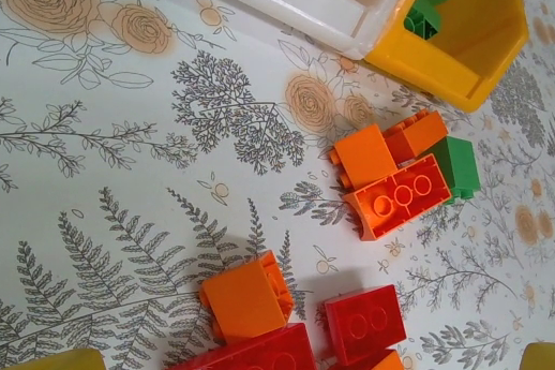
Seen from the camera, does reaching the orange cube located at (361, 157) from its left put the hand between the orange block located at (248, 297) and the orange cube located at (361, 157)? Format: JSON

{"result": "yes"}

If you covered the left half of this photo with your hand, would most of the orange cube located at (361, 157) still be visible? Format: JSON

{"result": "yes"}

